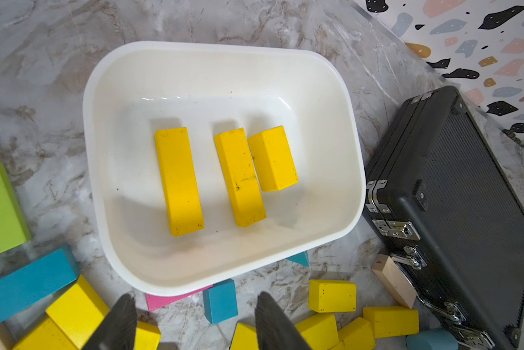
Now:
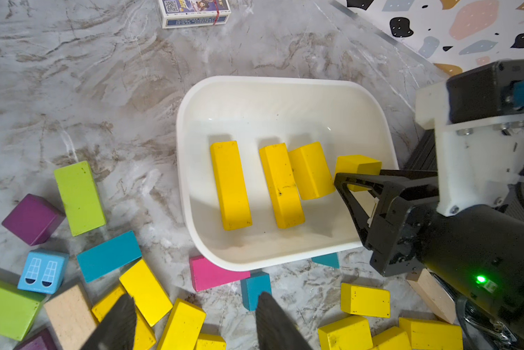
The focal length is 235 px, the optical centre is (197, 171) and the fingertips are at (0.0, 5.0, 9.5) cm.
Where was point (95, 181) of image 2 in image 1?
[11, 186]
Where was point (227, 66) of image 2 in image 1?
[186, 37]
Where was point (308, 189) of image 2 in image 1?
[269, 179]
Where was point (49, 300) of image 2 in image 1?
out of view
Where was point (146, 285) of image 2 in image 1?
[83, 313]
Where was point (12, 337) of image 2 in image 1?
out of view
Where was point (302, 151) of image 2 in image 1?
[264, 136]
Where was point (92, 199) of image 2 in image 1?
[4, 211]
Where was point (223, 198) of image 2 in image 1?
[169, 197]
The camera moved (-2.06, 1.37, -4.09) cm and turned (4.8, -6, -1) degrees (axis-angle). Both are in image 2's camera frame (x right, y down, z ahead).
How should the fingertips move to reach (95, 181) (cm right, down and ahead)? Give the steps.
Match in image 1: (11, 186)
Lens distortion: small
Without the rotation = (11, 186) rotated by (-4.8, 6, 1) degrees = (46, 201)
Parallax in x = 46 - 95 = -49 px
Pixels from centre = 46 - 197 = -151 px
Depth = (focal length × move right - pixels from centre × move ahead) / parallax = (235 × (-2.06) - (-151) × (-4.09)) / (-49) = (-484.1 - 617.59) / (-49) = -1101.69 / (-49) = 22.5 cm
Right of the camera = (x - centre x) × depth / focal length = (95 - 197) × 22.5 / 235 = -9.8 cm
Down from the camera = (y - centre y) × depth / focal length = (181 - 171) × 22.5 / 235 = 1.0 cm
Offset = (right, down, depth) - fingertips = (-9.8, 1.0, 22.5) - (0.0, 5.0, 9.5) = (-9.8, -4.0, 13.0) cm
Between the fingers? no
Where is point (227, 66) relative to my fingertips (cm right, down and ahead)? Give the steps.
Match in image 1: (186, 37)
Lens distortion: small
Without the rotation = (186, 37) rotated by (-4.8, 6, 1) degrees = (213, 62)
Parallax in x = 213 - 227 = -14 px
Pixels from centre = 213 - 197 = 16 px
Depth = (focal length × move right - pixels from centre × move ahead) / parallax = (235 × (-2.06) - 16 × (-4.09)) / (-14) = (-484.1 - (-65.44)) / (-14) = -418.66 / (-14) = 29.9 cm
Right of the camera ≈ 3.8 cm
Down from the camera ≈ -12.5 cm
Offset = (right, down, depth) - fingertips = (3.8, -12.5, 29.9) - (0.0, 5.0, 9.5) = (3.8, -17.5, 20.4) cm
Between the fingers? no
